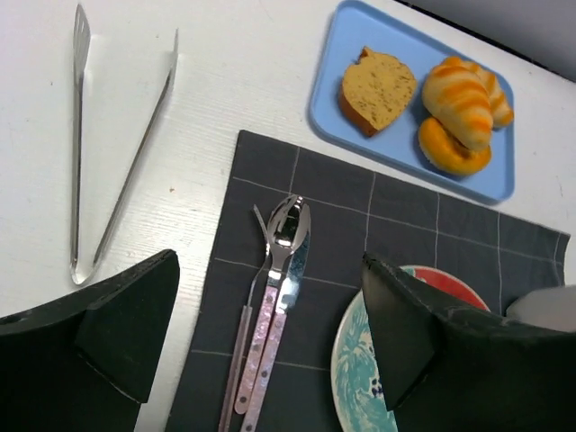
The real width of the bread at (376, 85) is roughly 87 mm.
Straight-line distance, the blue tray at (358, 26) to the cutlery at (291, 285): 382 mm.
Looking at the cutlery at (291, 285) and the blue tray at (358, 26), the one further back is the blue tray.
